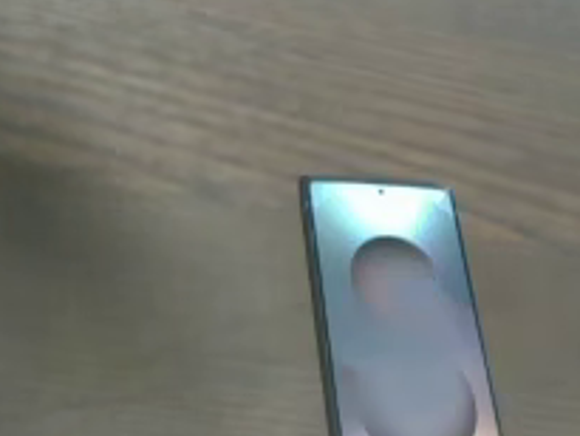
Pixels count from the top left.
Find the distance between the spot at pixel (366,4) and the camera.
In camera coordinates, the spot at pixel (366,4) has a depth of 51.7 cm.
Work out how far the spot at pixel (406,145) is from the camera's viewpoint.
The estimated depth of the spot at pixel (406,145) from the camera is 48.5 cm.
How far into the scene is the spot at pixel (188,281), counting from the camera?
The camera depth at the spot at pixel (188,281) is 40.4 cm.
